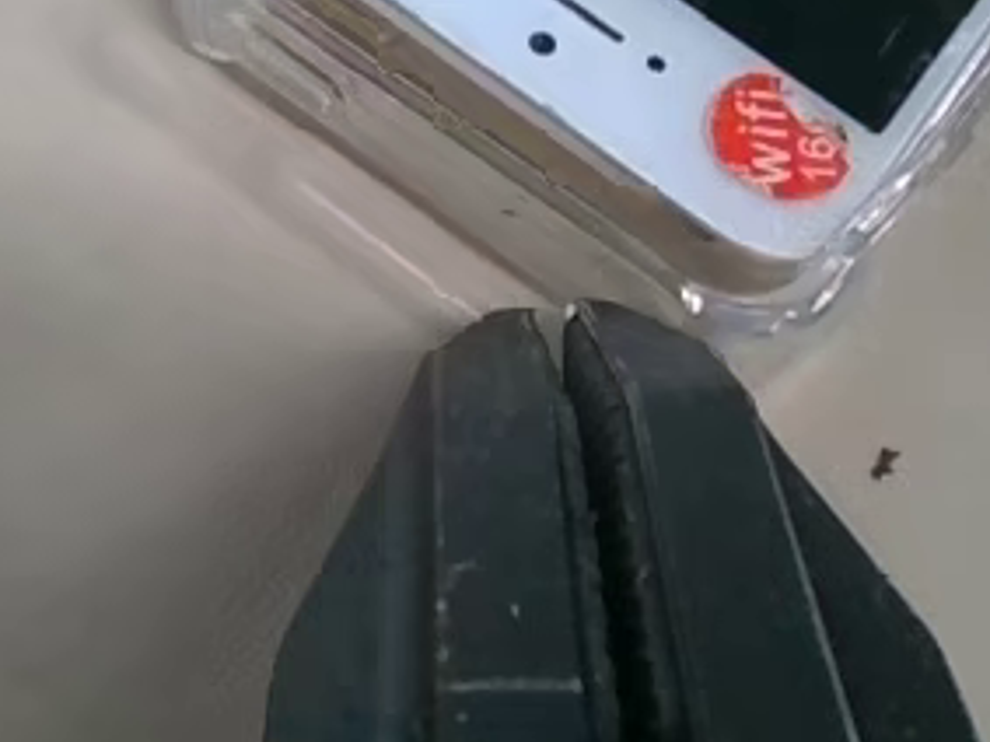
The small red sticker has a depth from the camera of 10.5cm.
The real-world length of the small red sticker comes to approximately 1.1cm.
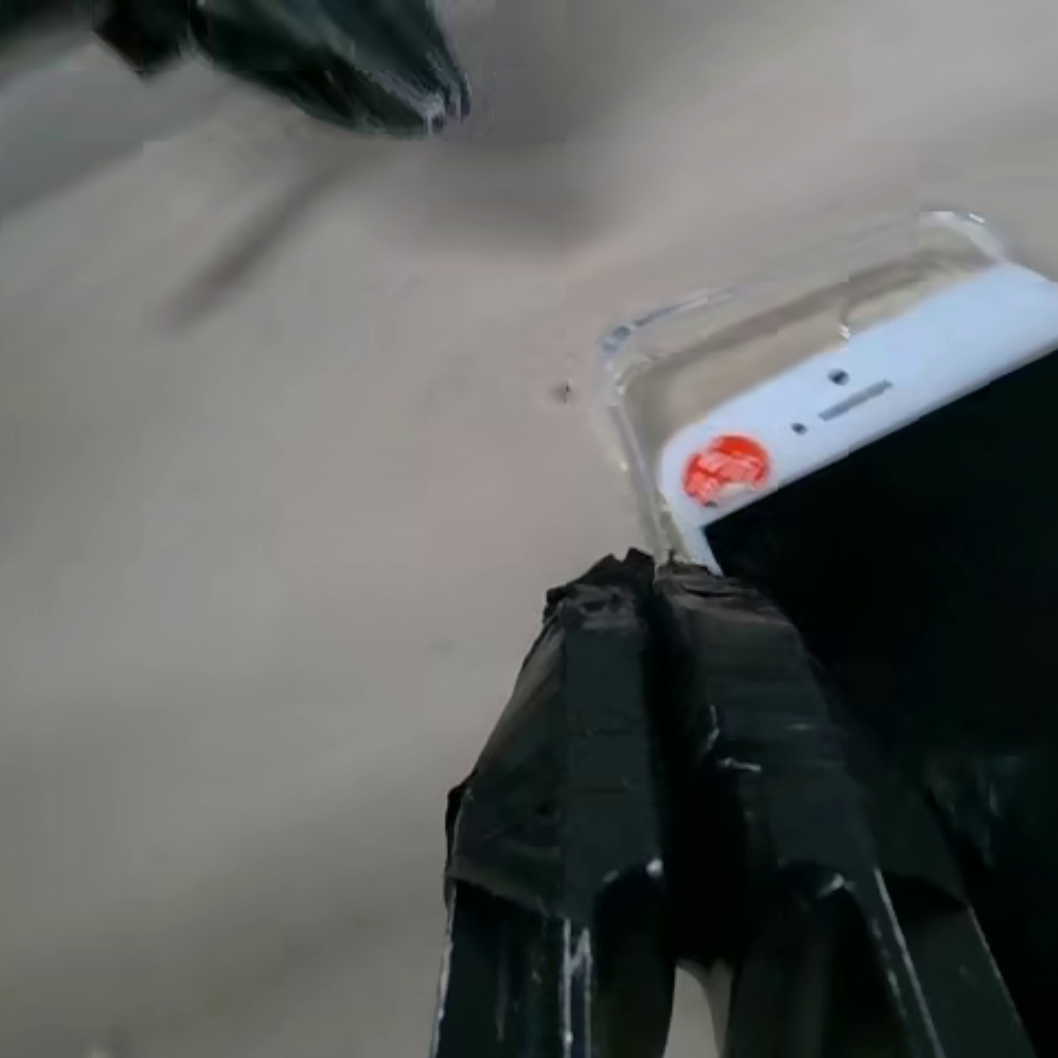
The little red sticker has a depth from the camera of 12.3cm.
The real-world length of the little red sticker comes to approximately 1.2cm.
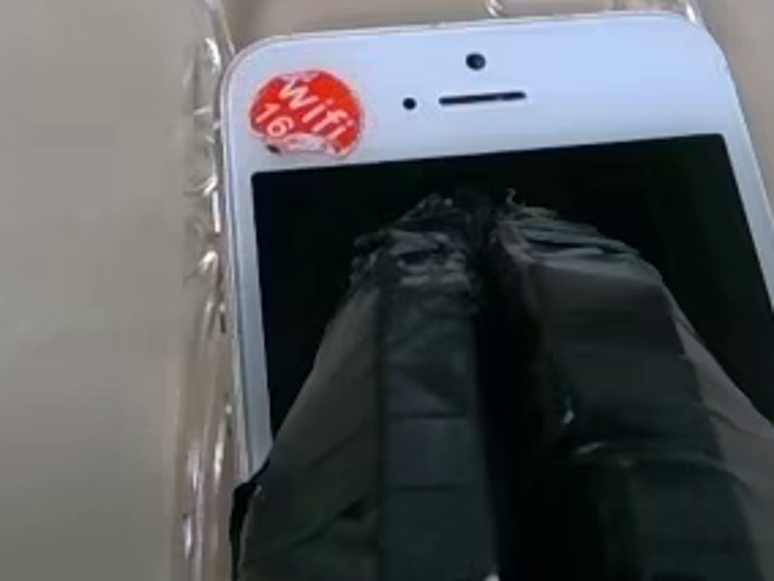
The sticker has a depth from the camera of 11.4cm.
